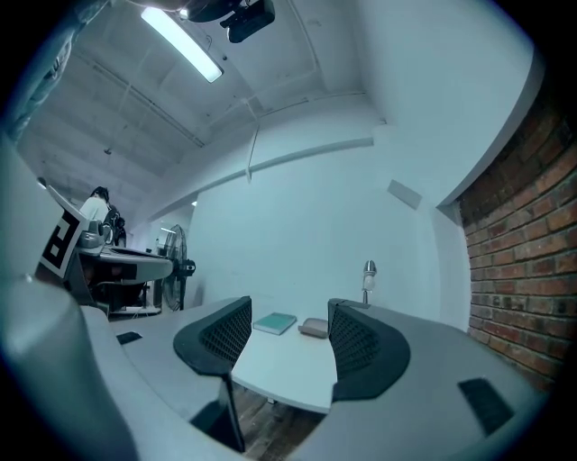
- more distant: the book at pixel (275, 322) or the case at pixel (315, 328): the book
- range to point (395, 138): 71.5 centimeters
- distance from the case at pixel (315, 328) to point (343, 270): 37.0 centimeters
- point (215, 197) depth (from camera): 157.9 centimeters
